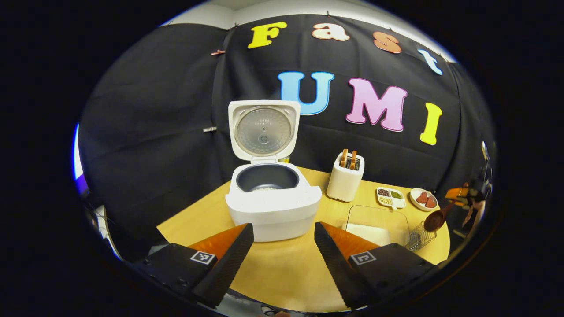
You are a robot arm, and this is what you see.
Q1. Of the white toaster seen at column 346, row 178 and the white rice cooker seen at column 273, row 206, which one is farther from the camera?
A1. white toaster

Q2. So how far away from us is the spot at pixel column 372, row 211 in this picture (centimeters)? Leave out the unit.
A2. 45.0

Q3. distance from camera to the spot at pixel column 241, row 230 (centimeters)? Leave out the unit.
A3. 12.7

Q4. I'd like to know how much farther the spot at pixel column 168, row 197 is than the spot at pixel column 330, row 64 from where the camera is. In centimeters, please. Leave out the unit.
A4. 10.2

